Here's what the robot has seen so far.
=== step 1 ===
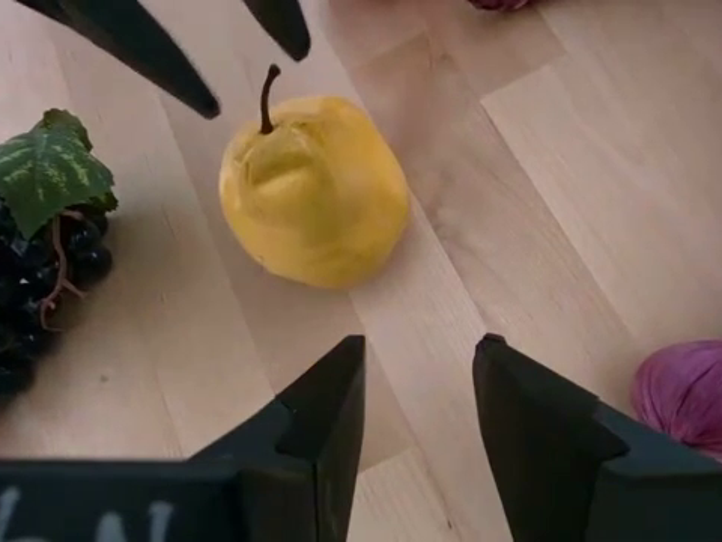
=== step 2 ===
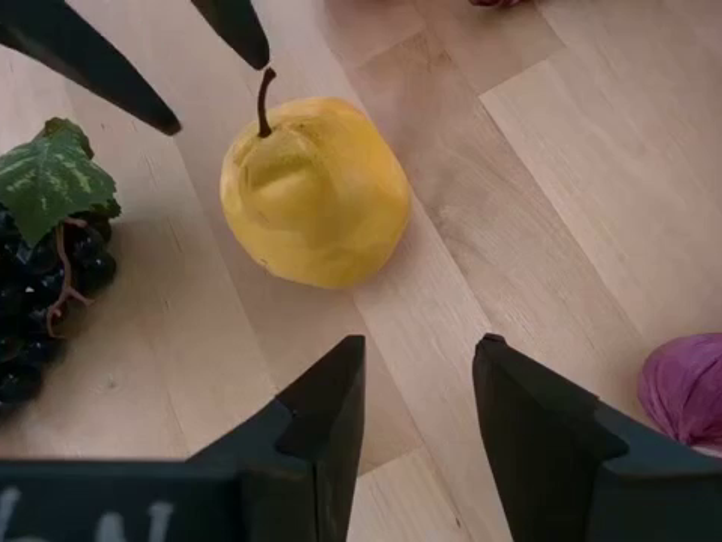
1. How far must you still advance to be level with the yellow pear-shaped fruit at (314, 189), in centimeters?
Approximately 7.1 cm.
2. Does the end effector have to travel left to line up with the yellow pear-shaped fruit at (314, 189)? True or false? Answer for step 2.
True.
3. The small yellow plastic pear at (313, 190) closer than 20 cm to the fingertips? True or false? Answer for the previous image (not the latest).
True.
